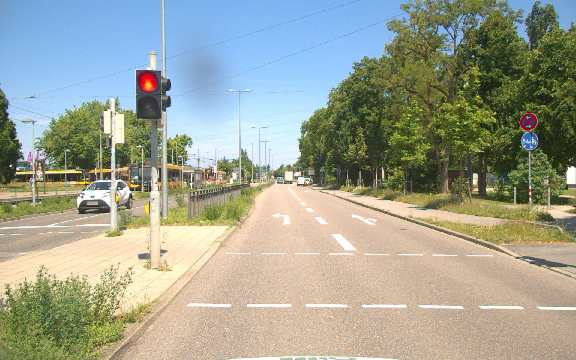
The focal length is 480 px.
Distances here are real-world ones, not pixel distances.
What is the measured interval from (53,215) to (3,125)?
174 feet

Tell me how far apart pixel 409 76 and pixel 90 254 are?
2889 cm

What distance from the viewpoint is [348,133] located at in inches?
2324

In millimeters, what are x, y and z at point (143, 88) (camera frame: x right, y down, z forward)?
(-2303, -1301, 7468)

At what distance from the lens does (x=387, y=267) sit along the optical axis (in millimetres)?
8346

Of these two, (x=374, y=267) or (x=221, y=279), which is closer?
(x=221, y=279)

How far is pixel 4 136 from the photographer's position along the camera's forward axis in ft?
216

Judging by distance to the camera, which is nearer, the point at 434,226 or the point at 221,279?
the point at 221,279

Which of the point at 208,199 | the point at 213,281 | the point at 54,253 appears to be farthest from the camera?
the point at 208,199

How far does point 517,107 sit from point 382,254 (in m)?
29.2

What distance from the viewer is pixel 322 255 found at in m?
9.70

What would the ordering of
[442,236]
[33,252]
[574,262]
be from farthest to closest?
[442,236] > [33,252] > [574,262]

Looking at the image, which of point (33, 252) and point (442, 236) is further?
point (442, 236)

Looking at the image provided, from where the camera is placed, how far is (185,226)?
14288mm

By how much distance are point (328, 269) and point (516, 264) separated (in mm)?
3538

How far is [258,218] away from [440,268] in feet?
36.1

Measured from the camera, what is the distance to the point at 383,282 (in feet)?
23.4

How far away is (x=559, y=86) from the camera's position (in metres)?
28.0

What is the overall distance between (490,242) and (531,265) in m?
2.33

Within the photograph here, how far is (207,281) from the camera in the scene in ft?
23.5

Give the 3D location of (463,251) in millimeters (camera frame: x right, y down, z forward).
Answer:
(3619, 1510, 10261)

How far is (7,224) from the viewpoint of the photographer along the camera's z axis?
1847 cm

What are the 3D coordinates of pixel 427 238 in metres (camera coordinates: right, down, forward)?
(3.42, 1.49, 12.33)
